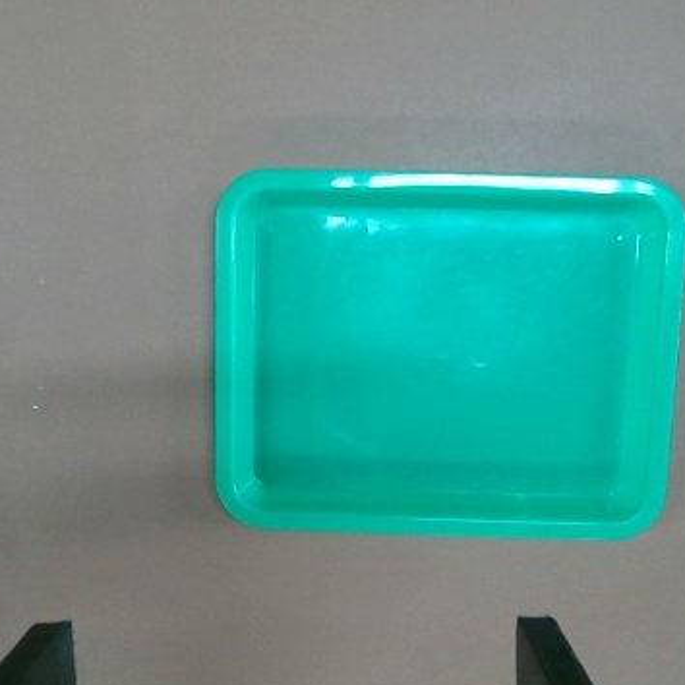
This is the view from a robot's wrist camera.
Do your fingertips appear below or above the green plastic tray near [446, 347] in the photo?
below
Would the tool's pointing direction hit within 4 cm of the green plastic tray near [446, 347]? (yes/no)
no
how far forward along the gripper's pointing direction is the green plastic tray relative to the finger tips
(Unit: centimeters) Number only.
40.4
